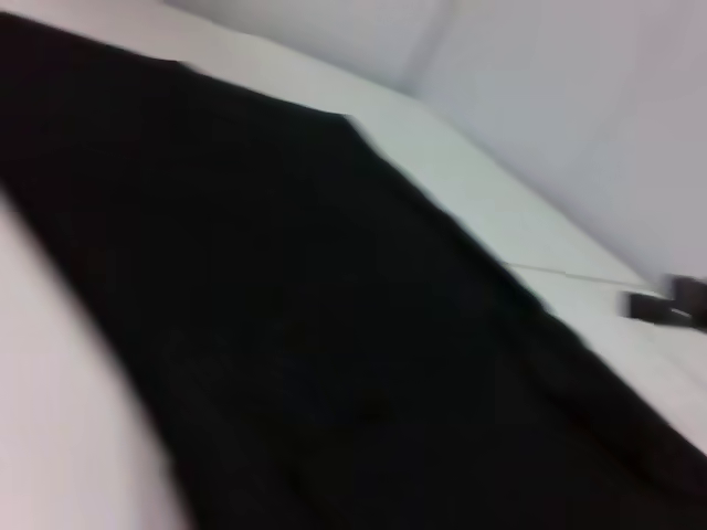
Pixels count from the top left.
I'd like the distance from the camera to the blurred shirt located at [277, 332]. [centimeters] Tell me briefly.
Answer: The camera is 40.2 cm from the blurred shirt located at [277, 332].
I'd like the distance from the camera to the point at [211, 144]. [centimeters] Tell me briefly.
Answer: The camera is 60.5 cm from the point at [211, 144].
I'd like the distance from the camera to the point at [604, 421]. [centimeters] Tell me briefly.
Answer: The camera is 50.3 cm from the point at [604, 421].
I'd like the distance from the camera to the point at [434, 296]. [centimeters] Tell me briefly.
Answer: The camera is 56.4 cm from the point at [434, 296].
I'd like the distance from the camera to the point at [397, 139]. [centimeters] Tell me briefly.
Answer: The camera is 99.4 cm from the point at [397, 139].
I'd like the distance from the camera to the point at [573, 99]. [centimeters] Tell me briefly.
Answer: The camera is 108.1 cm from the point at [573, 99].
Work out how far the point at [129, 472] is from the camera's viewpoint. [centimeters] Tell me briefly.
Answer: About 27.0 cm from the camera.
distance camera the point at [391, 457]
[centimeters] Tell me briefly.
Answer: 35.4 cm, roughly.
